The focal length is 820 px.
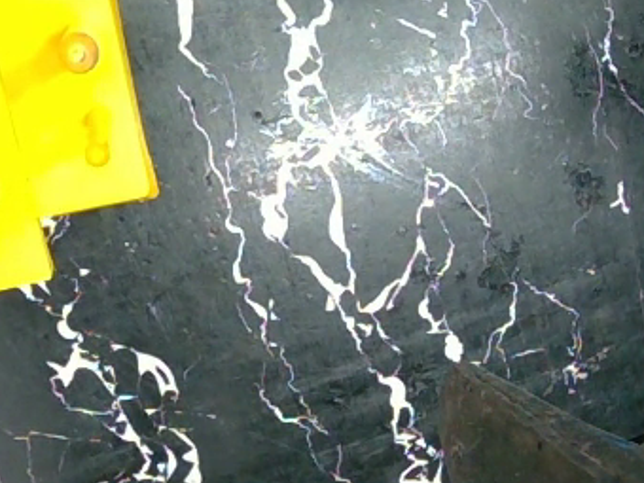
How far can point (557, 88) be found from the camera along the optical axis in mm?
370

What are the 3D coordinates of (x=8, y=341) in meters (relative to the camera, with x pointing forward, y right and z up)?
(0.344, -0.138, -0.044)

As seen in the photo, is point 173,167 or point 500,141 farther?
point 500,141

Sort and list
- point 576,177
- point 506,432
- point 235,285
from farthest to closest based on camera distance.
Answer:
1. point 576,177
2. point 235,285
3. point 506,432

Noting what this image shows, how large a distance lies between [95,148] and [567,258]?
8.77 inches

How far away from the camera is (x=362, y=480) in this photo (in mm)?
411

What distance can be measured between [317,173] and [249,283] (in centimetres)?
5.7

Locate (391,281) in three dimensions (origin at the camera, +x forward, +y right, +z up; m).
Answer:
(0.380, 0.030, -0.018)

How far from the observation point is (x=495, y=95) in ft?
1.20

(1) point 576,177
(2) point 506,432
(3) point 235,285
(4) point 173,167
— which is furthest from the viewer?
(1) point 576,177

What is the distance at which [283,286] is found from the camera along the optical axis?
1.207 ft

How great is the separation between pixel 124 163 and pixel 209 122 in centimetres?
4.1

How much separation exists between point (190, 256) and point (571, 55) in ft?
0.60

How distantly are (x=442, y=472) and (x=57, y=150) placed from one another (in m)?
0.25

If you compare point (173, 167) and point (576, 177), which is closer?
point (173, 167)

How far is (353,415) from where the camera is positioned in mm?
398

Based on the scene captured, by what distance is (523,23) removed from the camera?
35.7 cm

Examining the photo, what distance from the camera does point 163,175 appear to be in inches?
13.34

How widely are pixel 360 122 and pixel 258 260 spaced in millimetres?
73

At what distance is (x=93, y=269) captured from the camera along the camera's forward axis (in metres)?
0.34

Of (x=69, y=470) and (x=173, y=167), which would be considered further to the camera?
(x=69, y=470)

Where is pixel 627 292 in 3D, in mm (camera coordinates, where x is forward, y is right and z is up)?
(413, 144, -25)

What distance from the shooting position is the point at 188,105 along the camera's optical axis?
33.2 cm
